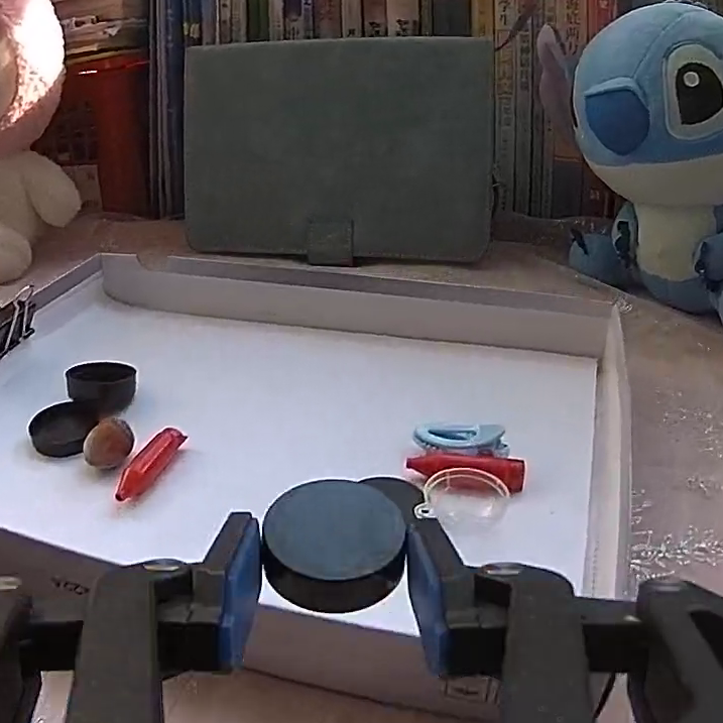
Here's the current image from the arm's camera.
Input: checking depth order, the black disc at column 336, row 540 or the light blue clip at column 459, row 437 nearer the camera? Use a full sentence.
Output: In this photo, of the black disc at column 336, row 540 and the light blue clip at column 459, row 437, the one closer to the camera is the black disc.
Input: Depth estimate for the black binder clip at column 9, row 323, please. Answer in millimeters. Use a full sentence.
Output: The black binder clip at column 9, row 323 appears at a camera distance of 362 mm.
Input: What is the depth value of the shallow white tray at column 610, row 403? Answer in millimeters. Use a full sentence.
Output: The camera sees the shallow white tray at column 610, row 403 at a depth of 307 mm.
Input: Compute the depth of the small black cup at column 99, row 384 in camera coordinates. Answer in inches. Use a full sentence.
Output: The estimated depth of the small black cup at column 99, row 384 from the camera is 12.9 in.
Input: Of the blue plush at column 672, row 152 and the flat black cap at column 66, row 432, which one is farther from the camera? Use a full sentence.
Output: Of the two, the flat black cap at column 66, row 432 and the blue plush at column 672, row 152, the farther is the blue plush.
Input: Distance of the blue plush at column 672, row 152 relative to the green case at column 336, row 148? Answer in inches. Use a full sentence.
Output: The actual distance between the green case at column 336, row 148 and the blue plush at column 672, row 152 is close to 8.6 in.
